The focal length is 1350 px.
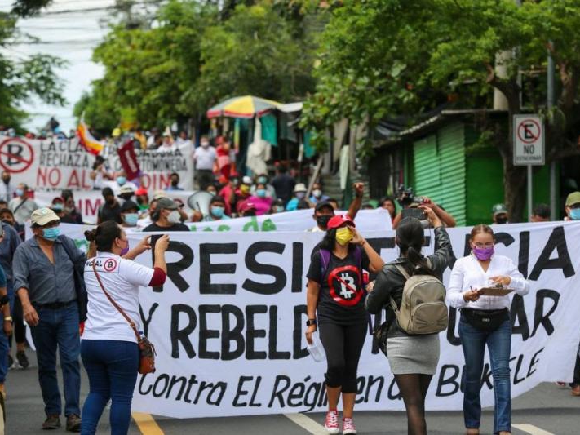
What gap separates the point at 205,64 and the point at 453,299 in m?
33.4

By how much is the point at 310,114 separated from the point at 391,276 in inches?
650

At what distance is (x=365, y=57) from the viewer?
69.9ft

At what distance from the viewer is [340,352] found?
33.2 ft

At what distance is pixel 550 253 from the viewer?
11.7 metres

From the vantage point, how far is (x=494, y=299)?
9.64m

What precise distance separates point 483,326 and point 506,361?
0.30 metres

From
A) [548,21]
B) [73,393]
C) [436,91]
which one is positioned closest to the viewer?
[73,393]

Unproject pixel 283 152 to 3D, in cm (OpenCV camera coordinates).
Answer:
(-20, -199, 4131)

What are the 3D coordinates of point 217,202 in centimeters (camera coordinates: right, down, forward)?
(-105, -21, 1946)

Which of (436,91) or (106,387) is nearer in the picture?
(106,387)

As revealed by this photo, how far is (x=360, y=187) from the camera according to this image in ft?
41.6

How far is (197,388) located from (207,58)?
34740 mm

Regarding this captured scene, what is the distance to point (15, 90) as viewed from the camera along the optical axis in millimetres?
61417

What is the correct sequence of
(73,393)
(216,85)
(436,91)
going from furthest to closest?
(216,85)
(436,91)
(73,393)

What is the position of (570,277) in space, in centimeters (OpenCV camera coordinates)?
(242, 52, 1166)

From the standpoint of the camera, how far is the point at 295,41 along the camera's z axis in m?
40.4

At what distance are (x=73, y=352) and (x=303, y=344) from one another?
1.96m

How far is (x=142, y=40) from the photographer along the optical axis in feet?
187

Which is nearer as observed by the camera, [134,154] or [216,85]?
[134,154]

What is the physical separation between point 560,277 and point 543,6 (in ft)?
28.2

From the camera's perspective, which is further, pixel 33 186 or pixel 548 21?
pixel 33 186

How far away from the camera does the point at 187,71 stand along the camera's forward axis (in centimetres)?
4981
